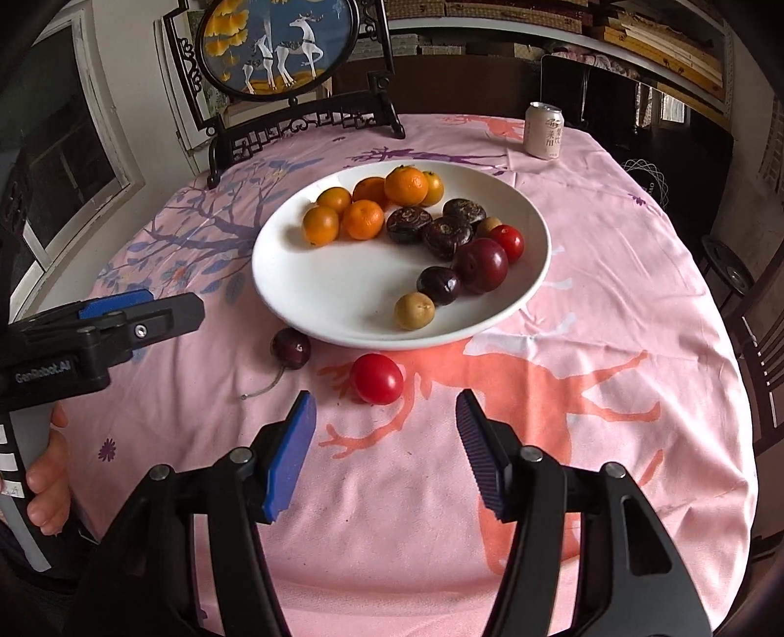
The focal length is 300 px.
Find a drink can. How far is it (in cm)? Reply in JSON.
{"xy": [543, 131], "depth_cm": 35.3}
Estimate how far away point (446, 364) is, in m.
0.193
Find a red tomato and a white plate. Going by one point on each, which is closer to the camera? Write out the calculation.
Red tomato: pixel (377, 379), depth ≈ 16.8 cm
White plate: pixel (338, 290), depth ≈ 23.6 cm
Comparison: 16.8 < 23.6
Answer: red tomato
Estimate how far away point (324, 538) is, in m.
0.131
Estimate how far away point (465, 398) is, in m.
0.108
